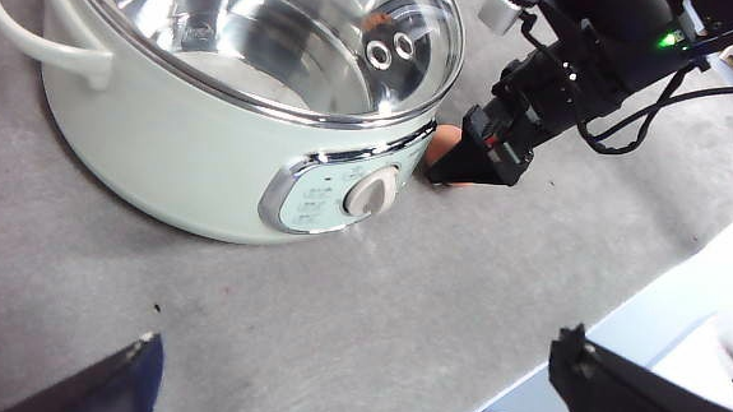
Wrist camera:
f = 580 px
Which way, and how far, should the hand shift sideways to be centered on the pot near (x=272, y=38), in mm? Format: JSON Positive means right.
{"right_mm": -68}
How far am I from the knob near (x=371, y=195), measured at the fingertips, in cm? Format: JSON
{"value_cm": 21.3}
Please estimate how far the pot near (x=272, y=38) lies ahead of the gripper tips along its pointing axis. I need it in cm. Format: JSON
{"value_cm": 36.0}
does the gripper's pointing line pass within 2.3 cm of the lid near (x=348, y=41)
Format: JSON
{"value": false}
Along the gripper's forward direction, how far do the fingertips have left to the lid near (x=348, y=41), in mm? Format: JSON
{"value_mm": 344}
